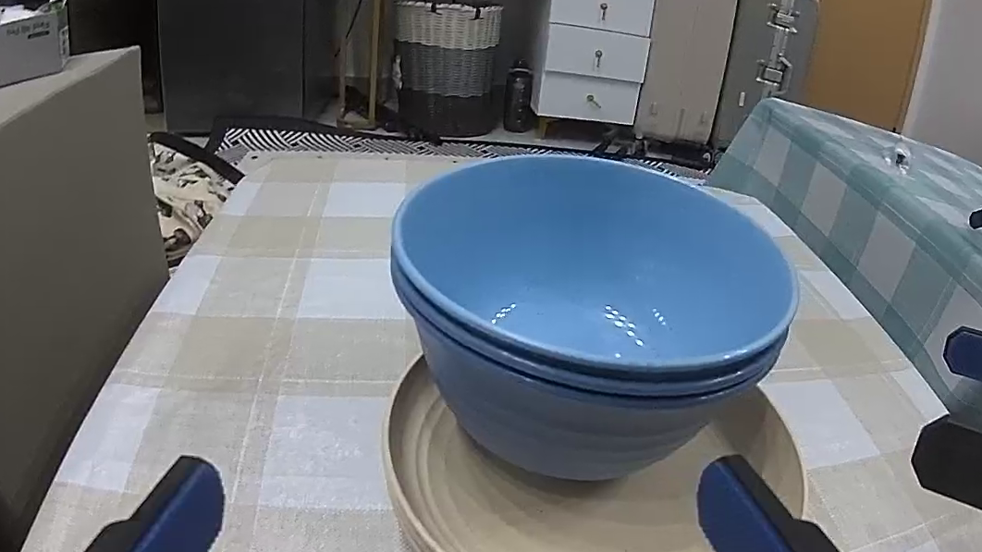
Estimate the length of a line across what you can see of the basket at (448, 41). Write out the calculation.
True span: about 30.7 cm
Edge pixels: (399, 62), (494, 62)
Span in pixels = 494 - 399 = 95 px
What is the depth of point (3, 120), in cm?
30.7
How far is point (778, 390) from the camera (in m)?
0.338
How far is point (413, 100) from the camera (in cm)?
180.3
